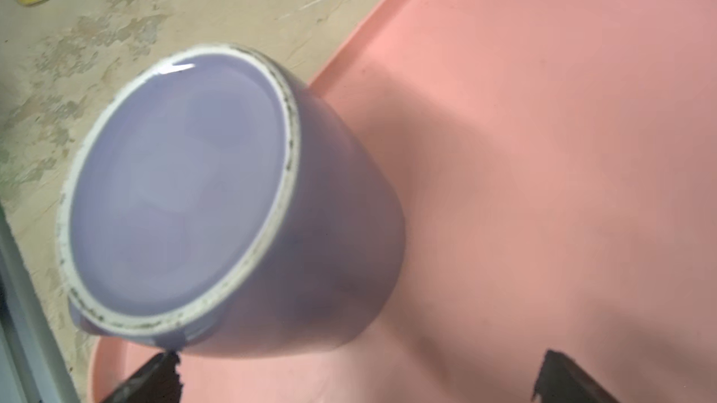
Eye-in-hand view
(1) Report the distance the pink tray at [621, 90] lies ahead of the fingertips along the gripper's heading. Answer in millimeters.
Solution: 88 millimeters
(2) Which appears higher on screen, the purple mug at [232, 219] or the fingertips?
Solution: The purple mug at [232, 219]
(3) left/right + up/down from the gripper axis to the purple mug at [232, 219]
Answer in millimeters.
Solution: Left: 29 millimeters / up: 36 millimeters
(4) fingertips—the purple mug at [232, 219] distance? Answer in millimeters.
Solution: 48 millimeters
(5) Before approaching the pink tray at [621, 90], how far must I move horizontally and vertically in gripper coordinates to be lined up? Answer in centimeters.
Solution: Right: 10.8 centimeters / up: 4.2 centimeters
